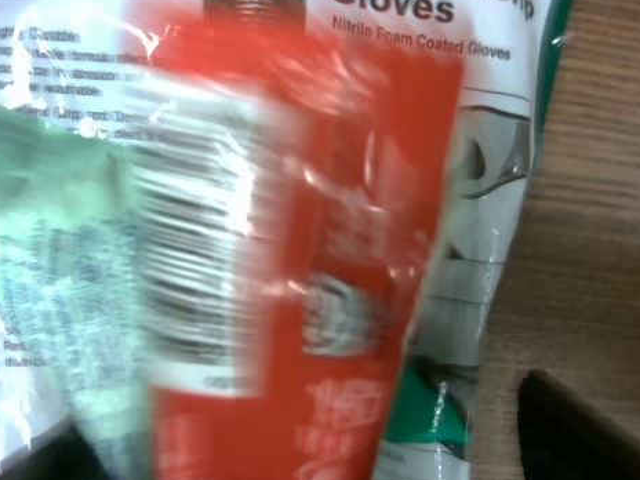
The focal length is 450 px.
Between the spot at (151, 324) and the spot at (522, 279), which is nearer the lens? Reply in plain English.
=> Comparing how far the spot at (522, 279) and the spot at (151, 324) are from the camera, the nearer is the spot at (151, 324).
What depth would a depth sensor at the camera report for the spot at (429, 457) in meters? Reply in plain English.
=> The spot at (429, 457) appears at a camera distance of 0.111 metres.
If I'm looking through this camera, how far away is the spot at (632, 218) in meters? Reply in plain English.
=> In camera coordinates, the spot at (632, 218) has a depth of 0.121 metres.
Please give distance of the spot at (151, 324) from the spot at (522, 279). Report lengths in meters. Reply in plain English.
=> The estimated distance from the spot at (522, 279) to the spot at (151, 324) is 0.100 metres.
